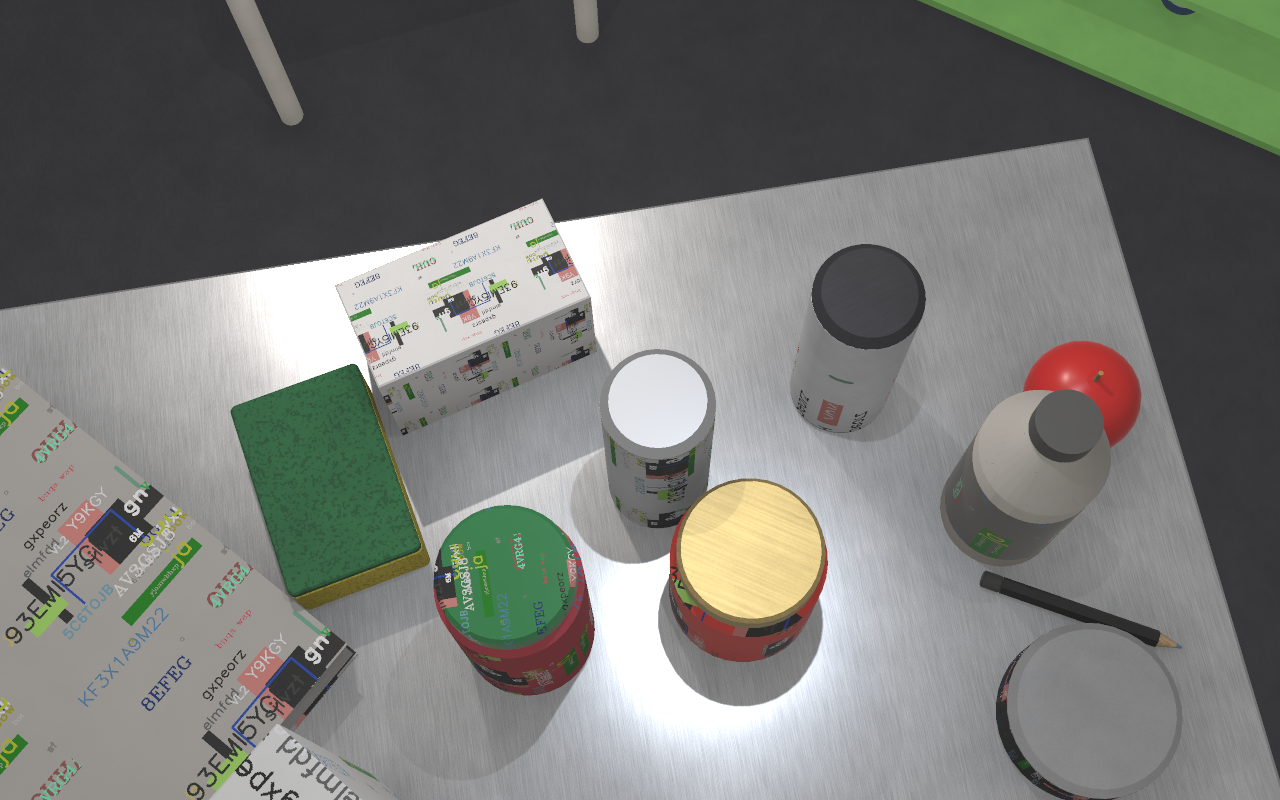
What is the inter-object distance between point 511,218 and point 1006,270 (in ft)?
0.923

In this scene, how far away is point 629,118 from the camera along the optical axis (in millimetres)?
1877

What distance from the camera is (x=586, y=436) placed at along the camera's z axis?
2.719ft

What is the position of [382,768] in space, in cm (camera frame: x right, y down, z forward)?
(-13.0, 18.6, 77.3)

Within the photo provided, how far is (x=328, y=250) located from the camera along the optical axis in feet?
5.984

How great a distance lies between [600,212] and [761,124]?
22.8 cm

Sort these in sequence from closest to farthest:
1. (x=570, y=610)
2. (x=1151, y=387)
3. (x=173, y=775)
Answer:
(x=570, y=610) < (x=173, y=775) < (x=1151, y=387)

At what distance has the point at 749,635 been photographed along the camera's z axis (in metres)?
0.715

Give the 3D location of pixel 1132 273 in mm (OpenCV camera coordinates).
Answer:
(579, -149, 1801)

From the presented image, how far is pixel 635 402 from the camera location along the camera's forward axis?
69.3 cm

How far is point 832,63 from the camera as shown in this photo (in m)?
1.898

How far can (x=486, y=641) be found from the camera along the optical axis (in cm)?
65.5

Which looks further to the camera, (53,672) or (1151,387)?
(1151,387)

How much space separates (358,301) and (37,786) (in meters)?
0.282

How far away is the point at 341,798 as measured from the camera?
1.845 ft

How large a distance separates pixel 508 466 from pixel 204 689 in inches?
7.56
